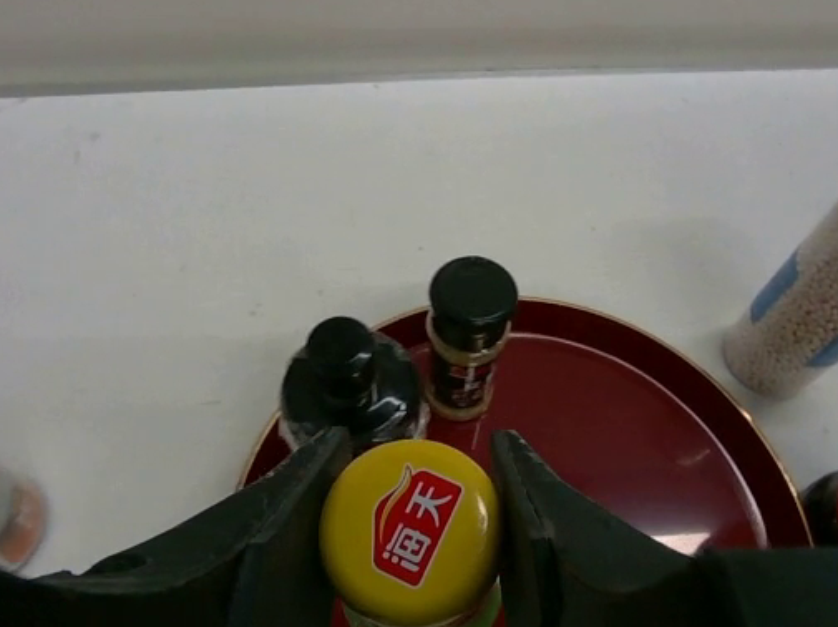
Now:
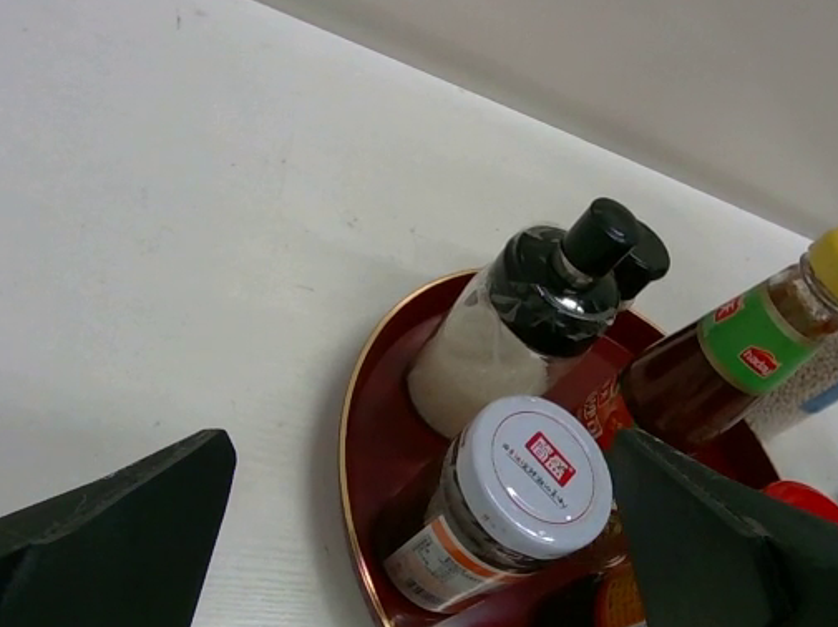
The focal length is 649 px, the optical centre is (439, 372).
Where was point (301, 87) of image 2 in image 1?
[198, 171]
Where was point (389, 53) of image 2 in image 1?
[299, 76]
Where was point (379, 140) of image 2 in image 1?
[282, 196]
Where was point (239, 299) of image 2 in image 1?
[147, 438]
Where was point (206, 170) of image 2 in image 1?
[110, 311]
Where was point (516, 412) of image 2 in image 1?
hidden
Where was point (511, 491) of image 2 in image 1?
out of view
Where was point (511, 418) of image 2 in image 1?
hidden
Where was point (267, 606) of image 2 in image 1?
out of view
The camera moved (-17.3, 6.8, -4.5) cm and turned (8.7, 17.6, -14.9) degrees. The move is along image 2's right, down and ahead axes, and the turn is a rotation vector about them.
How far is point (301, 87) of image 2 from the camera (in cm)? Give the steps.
In image 1: (198, 171)
Lens distortion: small
Without the rotation = (198, 171) rotated by (-8.7, -17.6, 14.9) degrees = (13, 162)
Disparity in x = 13 - 301 = -288 px
Pixels from centre = 13 - 439 = -426 px
Depth = (focal length × move right - pixels from centre × move ahead) / disparity = (649 × (-17.3) - (-426) × (-4.5)) / (-288) = (-11227.7 - 1917) / (-288) = -13144.7 / (-288) = 45.6 cm
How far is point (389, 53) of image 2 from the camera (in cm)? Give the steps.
In image 1: (299, 76)
Lens distortion: small
Without the rotation = (299, 76) rotated by (-8.7, -17.6, 14.9) degrees = (163, 112)
Disparity in x = 163 - 389 = -226 px
Pixels from centre = 163 - 439 = -276 px
Depth = (focal length × move right - pixels from centre × move ahead) / disparity = (649 × (-17.3) - (-276) × (-4.5)) / (-226) = (-11227.7 - 1242) / (-226) = -12469.7 / (-226) = 55.2 cm
